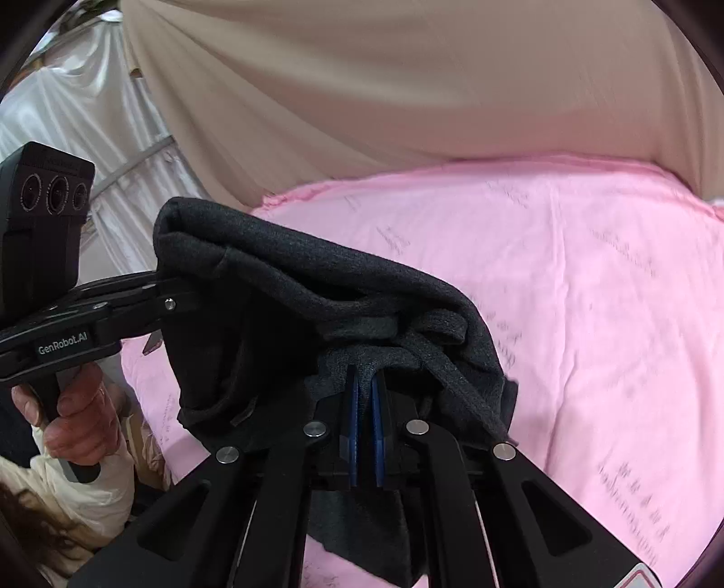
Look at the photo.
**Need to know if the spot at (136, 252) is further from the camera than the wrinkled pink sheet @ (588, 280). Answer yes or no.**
yes

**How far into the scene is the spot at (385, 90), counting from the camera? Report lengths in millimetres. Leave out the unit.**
383

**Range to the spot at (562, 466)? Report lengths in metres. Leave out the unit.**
0.130

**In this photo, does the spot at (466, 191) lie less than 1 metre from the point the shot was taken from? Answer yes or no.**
yes

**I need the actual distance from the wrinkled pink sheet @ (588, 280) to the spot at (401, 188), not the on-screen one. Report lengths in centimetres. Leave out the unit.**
42.7

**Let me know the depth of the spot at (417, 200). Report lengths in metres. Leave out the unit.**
0.507

